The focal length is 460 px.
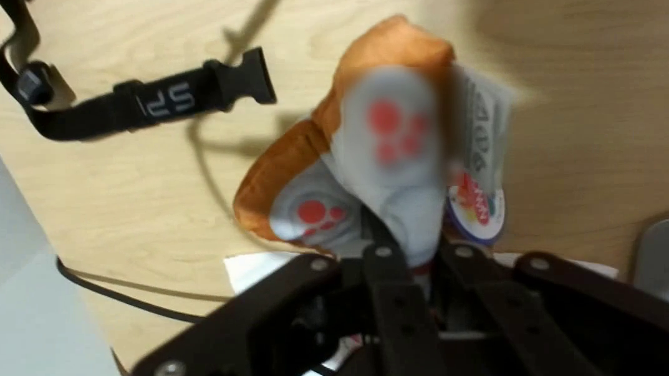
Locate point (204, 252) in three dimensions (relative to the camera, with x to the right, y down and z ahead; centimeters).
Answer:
(-10.8, 5.4, 37.6)

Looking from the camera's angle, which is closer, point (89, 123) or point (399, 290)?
point (399, 290)

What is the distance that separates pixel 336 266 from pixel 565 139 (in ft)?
0.677

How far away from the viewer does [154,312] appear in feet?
1.403

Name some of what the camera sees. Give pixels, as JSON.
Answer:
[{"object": "brown plush toy", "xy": [399, 45]}]

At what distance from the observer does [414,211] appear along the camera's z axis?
0.136 meters

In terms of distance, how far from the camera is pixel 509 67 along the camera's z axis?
25.9 cm

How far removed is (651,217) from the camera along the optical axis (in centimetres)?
28.8

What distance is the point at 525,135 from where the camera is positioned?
27.7 cm

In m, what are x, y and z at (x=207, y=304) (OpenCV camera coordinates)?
(-0.115, 0.105, 0.409)

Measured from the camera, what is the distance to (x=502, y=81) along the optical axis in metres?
0.264

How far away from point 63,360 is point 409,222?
108.1 cm

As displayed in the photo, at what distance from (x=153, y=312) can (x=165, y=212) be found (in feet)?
0.413

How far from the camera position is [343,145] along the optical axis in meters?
0.141

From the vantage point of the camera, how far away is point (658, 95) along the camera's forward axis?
0.253 metres

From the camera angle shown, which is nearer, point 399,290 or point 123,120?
point 399,290

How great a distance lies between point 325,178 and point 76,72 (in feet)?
0.811

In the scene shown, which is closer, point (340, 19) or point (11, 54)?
point (340, 19)
